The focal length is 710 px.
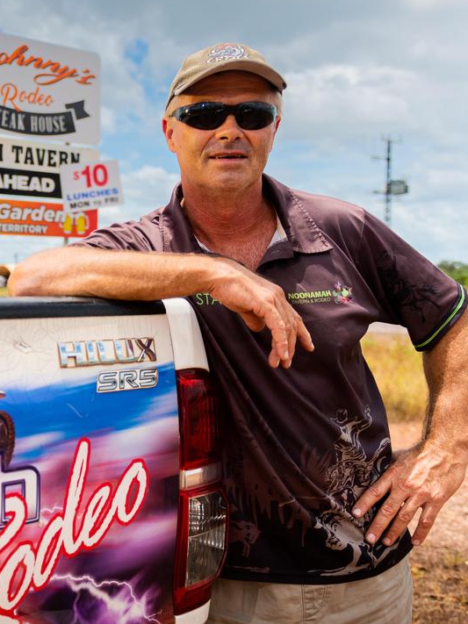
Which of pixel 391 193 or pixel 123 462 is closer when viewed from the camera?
pixel 123 462

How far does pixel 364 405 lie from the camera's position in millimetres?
2224

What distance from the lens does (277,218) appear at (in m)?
2.31

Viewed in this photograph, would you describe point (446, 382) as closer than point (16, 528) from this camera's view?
No

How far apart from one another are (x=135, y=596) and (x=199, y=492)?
10.3 inches

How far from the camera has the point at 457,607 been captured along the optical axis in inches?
137

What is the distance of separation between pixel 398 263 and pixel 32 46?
694 cm

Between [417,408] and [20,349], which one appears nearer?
[20,349]

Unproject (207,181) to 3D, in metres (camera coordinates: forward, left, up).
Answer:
(2.21, 0.08, 0.41)

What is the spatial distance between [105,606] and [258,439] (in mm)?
704

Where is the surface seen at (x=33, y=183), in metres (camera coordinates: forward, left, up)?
(7.95, 2.25, 1.44)

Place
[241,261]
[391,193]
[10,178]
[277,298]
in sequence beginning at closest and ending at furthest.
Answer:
[277,298]
[241,261]
[10,178]
[391,193]

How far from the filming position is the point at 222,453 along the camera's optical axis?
2.03 meters

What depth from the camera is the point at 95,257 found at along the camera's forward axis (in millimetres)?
1822

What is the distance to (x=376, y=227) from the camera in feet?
7.67

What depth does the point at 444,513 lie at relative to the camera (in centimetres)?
480

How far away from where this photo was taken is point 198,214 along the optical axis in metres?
2.30

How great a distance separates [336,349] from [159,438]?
2.59 feet

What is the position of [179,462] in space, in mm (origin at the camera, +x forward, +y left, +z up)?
(1542, 119, -329)

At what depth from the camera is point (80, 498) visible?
1.36m

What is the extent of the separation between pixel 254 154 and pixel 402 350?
941 cm

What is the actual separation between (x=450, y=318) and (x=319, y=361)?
1.81 ft

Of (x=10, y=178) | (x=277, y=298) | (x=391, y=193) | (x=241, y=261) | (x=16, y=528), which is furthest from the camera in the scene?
(x=391, y=193)
